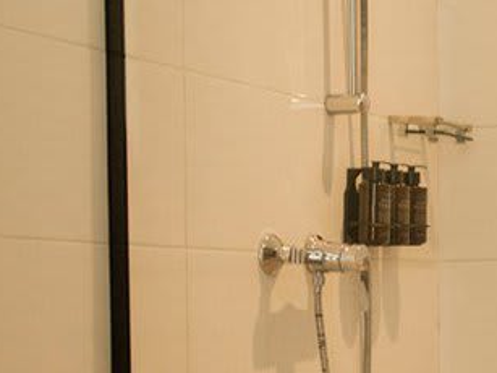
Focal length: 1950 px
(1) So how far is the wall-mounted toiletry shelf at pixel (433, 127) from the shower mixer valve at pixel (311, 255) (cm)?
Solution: 35.8
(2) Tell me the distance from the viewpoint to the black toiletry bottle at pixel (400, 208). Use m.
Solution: 3.827
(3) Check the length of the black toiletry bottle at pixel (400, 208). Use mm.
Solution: 149
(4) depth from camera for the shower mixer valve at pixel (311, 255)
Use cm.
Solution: 390.9
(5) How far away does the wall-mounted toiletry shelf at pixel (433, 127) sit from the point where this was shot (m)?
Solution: 3.827
